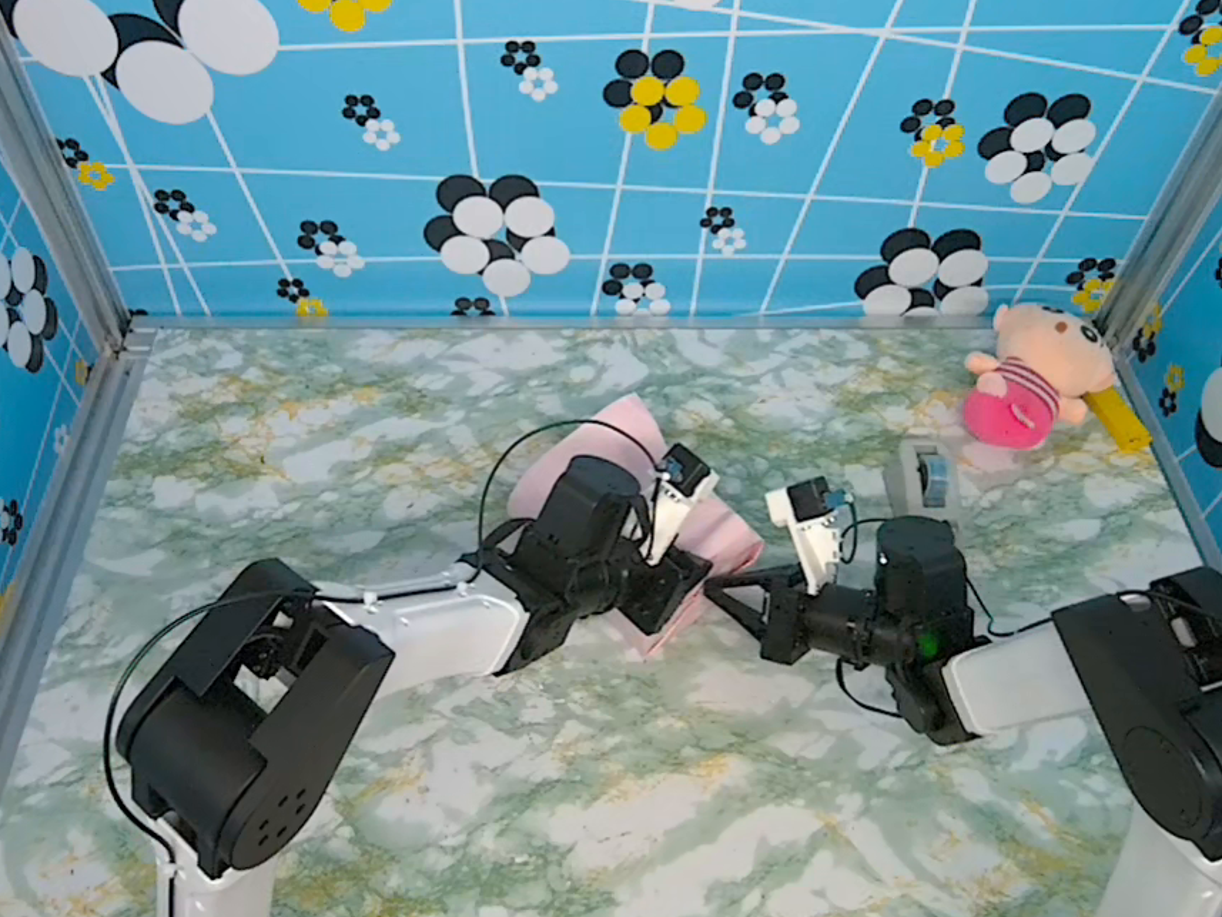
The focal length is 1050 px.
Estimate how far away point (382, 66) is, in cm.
102.0
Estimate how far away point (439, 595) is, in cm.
63.9
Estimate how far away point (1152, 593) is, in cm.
58.9
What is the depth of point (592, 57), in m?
1.020
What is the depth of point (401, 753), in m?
0.907
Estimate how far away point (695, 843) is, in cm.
86.1
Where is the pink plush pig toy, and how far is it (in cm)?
(1044, 367), 109.5 cm
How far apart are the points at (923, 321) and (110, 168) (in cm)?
93.6
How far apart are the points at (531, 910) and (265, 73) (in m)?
0.793
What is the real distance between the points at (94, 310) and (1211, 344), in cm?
121.7
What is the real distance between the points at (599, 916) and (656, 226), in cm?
70.3
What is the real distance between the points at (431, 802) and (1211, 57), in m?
0.997
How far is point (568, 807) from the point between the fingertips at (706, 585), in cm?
22.5
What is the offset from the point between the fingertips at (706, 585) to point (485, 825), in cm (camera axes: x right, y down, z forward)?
-19.4, 18.8, -6.8
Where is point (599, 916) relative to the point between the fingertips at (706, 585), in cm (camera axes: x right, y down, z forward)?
-10.1, 24.1, -11.6
